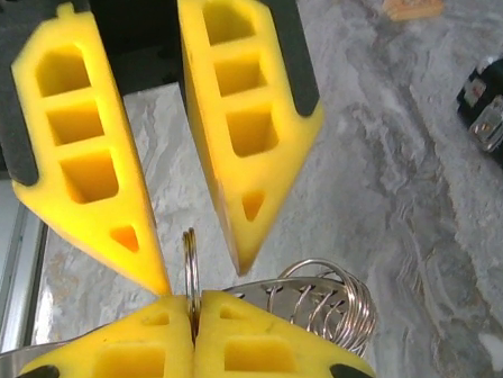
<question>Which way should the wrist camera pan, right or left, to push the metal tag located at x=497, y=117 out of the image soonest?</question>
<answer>left</answer>
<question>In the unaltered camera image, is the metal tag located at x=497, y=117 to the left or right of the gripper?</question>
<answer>right</answer>
